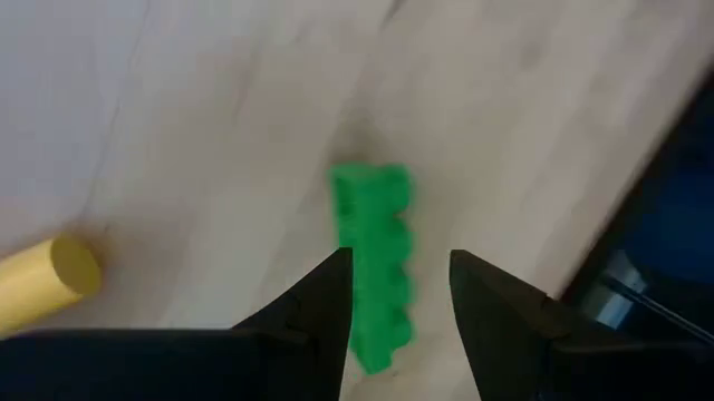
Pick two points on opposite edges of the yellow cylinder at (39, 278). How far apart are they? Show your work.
Real size: about 3.0 cm
Opposite edges: (25, 249), (56, 311)
Size in the image = sqrt((56 - 25)^2 + (311 - 249)^2) = 69 px
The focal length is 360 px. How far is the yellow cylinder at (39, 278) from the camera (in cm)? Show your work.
Distance = focal length * real size / size in the image = 360 * 3.0 / 69 = 15.7 cm
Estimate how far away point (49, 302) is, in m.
0.157
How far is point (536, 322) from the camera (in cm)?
6.3
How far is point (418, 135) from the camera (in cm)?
21.6
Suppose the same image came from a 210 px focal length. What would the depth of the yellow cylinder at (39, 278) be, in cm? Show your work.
Distance = focal length * real size / size in the image = 210 * 3.0 / 69 = 9.1 cm
